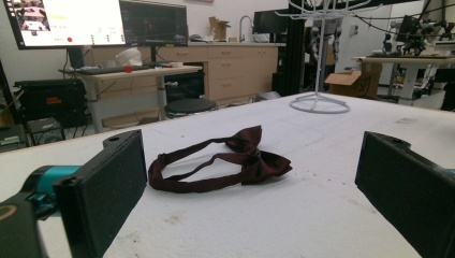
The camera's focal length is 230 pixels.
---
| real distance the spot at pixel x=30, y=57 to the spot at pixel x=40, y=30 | 1.33m. |
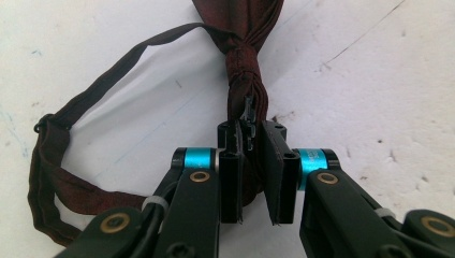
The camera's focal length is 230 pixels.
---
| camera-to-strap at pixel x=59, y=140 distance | 0.12m. |
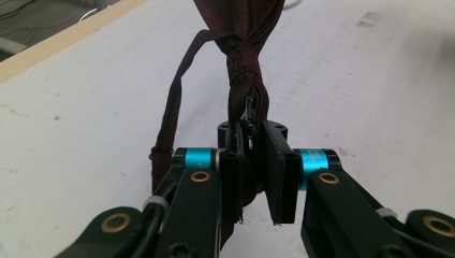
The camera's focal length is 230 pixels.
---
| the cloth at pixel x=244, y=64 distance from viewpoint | 0.09m. |
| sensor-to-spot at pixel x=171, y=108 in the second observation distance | 0.13m. |
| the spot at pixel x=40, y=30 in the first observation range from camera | 1.30m. |
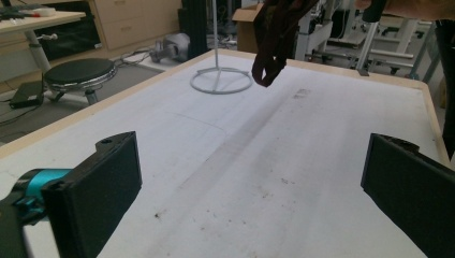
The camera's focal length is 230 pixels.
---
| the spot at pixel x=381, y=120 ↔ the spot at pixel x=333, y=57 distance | 2.45m. |
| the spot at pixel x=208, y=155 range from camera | 0.32m. |
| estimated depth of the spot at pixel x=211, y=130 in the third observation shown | 0.23m. |
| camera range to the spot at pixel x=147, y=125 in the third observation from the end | 0.13m. |
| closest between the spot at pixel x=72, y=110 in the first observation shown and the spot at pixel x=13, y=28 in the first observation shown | The spot at pixel x=13, y=28 in the first observation shown. |
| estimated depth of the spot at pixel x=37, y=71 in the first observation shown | 2.32m. |
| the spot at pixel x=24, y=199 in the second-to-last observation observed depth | 0.19m. |
